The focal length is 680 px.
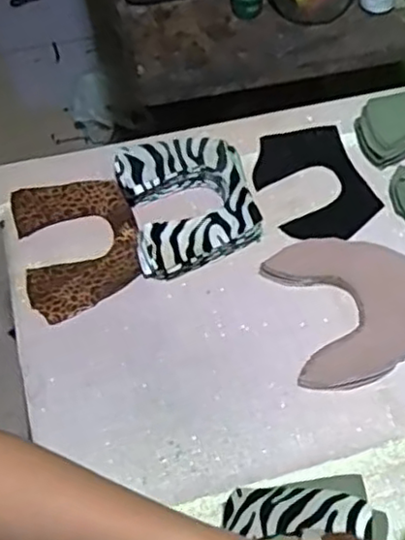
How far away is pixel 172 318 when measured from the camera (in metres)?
0.684

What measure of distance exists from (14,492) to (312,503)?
0.877 ft

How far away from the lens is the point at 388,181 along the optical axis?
0.764m

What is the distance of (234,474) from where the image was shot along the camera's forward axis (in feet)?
1.934

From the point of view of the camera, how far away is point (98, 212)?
0.760 metres

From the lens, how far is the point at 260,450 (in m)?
0.600

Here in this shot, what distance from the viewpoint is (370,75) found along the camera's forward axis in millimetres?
897

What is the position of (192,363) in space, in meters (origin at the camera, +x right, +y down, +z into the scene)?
(-0.010, 0.091, 0.654)

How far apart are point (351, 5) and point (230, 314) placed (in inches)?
18.82

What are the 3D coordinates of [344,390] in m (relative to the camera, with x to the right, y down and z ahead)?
(0.133, 0.113, 0.626)

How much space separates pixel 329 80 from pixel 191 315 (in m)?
0.400

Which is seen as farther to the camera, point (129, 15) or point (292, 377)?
point (129, 15)

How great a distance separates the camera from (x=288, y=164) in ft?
2.571

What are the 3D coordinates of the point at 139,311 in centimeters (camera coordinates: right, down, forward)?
(-6.4, 4.3, 69.0)

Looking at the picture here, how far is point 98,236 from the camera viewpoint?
0.738 metres

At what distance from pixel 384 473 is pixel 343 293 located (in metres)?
0.185

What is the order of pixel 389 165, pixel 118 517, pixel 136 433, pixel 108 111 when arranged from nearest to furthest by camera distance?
1. pixel 118 517
2. pixel 136 433
3. pixel 389 165
4. pixel 108 111

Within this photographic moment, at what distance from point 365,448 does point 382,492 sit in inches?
1.67

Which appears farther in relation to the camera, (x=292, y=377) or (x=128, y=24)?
(x=128, y=24)

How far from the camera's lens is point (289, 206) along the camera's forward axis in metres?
0.752

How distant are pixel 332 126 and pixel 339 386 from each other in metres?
0.318

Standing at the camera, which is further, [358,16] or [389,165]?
[358,16]

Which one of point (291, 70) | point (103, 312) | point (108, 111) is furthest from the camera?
point (108, 111)
